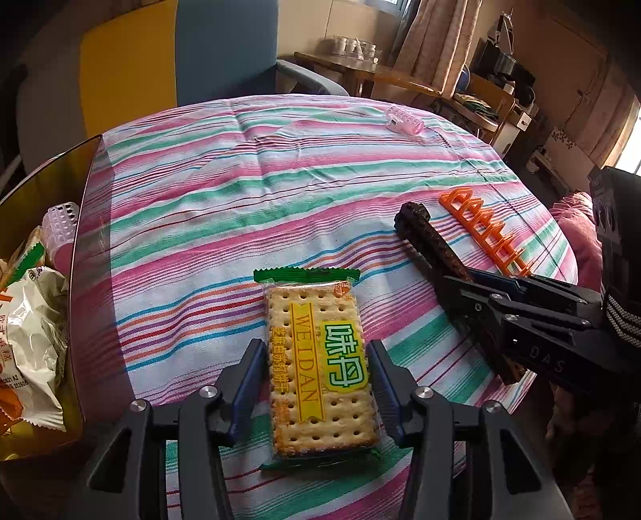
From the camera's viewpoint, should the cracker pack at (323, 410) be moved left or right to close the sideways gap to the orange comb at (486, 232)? right
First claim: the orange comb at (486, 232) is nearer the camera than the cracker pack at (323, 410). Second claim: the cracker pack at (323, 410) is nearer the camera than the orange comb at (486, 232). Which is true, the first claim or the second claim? the second claim
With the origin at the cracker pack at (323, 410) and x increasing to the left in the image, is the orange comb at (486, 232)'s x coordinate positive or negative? negative
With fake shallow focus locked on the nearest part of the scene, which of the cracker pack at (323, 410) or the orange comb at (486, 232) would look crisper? the cracker pack
